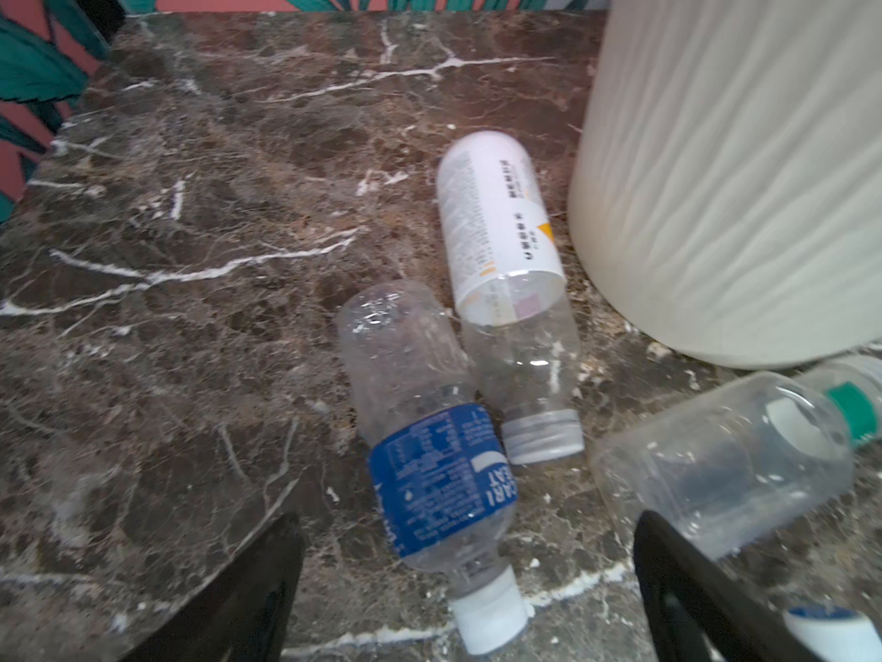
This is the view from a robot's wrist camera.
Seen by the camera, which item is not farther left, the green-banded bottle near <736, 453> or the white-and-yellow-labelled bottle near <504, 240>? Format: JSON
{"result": "the green-banded bottle"}
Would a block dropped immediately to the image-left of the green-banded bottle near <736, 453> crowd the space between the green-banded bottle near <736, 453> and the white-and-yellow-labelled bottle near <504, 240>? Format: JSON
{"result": "yes"}
